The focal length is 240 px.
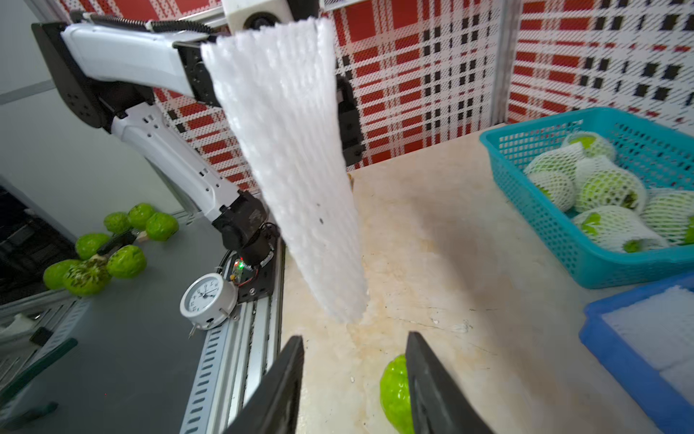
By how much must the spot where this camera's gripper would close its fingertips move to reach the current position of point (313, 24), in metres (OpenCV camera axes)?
(-0.017, -0.130, 0.014)

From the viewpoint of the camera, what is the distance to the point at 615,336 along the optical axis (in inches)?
10.10

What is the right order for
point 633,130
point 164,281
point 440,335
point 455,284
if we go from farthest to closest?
point 164,281, point 633,130, point 455,284, point 440,335

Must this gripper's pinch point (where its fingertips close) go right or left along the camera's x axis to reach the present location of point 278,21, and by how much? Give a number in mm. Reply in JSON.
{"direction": "left", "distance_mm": 40}

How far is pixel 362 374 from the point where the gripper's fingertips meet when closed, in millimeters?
290

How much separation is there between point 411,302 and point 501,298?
134 mm

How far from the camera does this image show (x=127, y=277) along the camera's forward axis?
584 mm

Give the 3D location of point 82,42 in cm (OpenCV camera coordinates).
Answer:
(-32.2, -19.2, 29.2)

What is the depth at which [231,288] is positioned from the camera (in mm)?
466

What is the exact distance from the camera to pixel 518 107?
73.6cm

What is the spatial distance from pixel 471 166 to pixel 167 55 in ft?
2.09

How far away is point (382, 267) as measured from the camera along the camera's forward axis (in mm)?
464

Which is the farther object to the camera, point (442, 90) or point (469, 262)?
point (442, 90)

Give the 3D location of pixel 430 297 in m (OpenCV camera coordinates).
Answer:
(0.133, 0.127, 0.398)

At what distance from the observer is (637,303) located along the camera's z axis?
0.28 metres

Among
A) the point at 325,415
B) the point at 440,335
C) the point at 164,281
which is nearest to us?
the point at 325,415

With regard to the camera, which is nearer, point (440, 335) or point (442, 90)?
point (440, 335)

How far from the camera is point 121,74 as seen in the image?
30.5cm

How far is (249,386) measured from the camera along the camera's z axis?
1.181ft

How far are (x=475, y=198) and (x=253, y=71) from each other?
55.6 centimetres

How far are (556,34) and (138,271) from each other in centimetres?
113.3

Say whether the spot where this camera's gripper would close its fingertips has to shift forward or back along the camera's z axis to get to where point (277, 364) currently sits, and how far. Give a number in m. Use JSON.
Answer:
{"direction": "back", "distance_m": 0.017}

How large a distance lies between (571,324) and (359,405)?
0.980 feet

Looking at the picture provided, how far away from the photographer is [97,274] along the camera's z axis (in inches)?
22.54

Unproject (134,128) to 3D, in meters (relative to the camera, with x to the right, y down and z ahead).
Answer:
(-0.324, -0.119, 0.365)

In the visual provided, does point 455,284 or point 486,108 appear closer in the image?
point 455,284

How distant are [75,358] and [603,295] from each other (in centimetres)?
90.5
